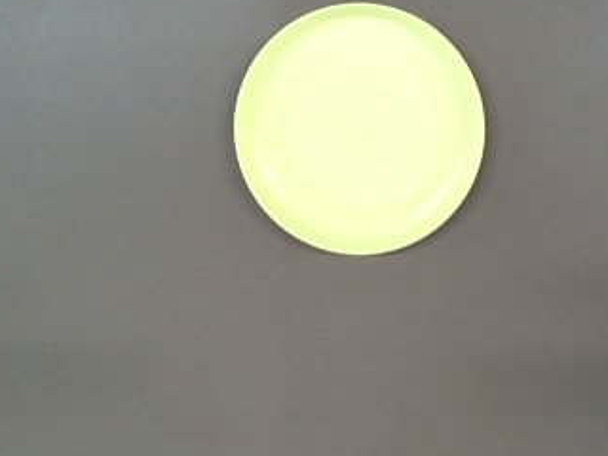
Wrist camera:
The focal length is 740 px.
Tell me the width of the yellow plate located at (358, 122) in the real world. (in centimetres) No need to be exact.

18 centimetres.

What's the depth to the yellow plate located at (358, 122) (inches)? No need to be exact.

22 inches.

